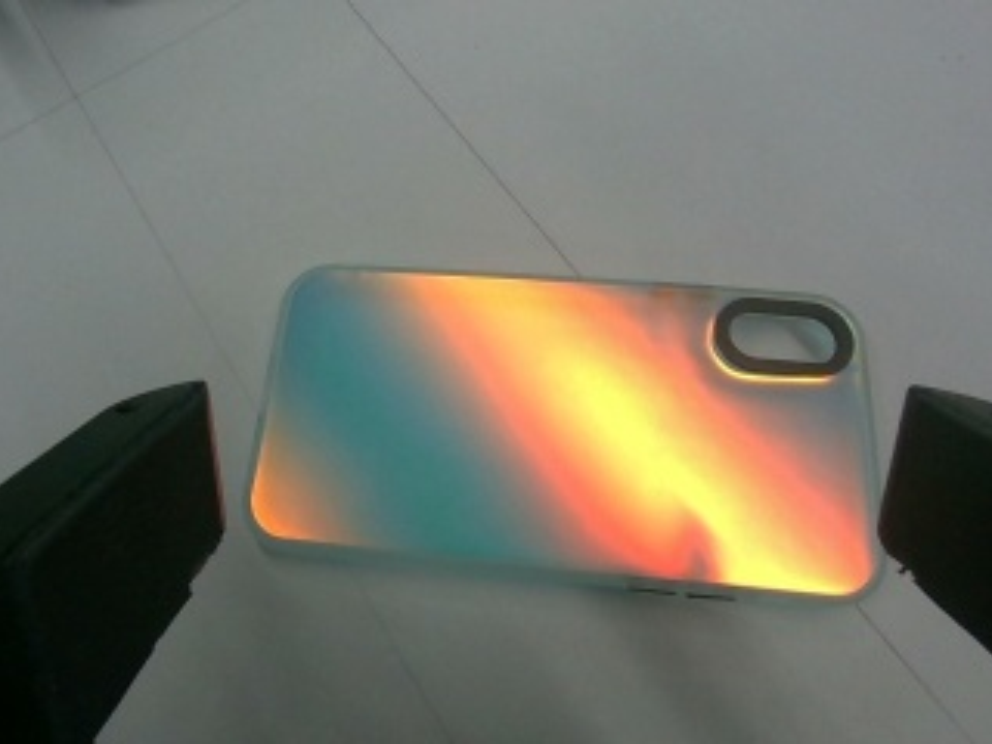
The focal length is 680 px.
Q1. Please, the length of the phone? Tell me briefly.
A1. About 146 millimeters.

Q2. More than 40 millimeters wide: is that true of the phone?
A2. yes

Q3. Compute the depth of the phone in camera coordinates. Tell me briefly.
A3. Close to 161 millimeters.

